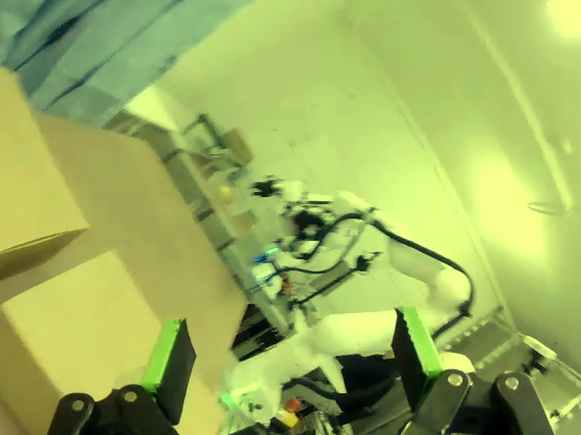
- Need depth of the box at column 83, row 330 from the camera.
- roughly 1.0 ft
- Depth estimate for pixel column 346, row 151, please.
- roughly 12.3 ft
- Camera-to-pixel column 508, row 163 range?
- roughly 8.4 ft
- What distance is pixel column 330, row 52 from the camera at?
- roughly 12.2 ft
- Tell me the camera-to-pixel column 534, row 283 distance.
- roughly 9.5 ft
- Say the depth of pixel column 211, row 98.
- roughly 12.2 ft
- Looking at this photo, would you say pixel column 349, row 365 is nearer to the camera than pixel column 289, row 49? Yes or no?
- yes
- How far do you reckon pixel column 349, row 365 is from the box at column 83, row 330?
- roughly 8.1 ft
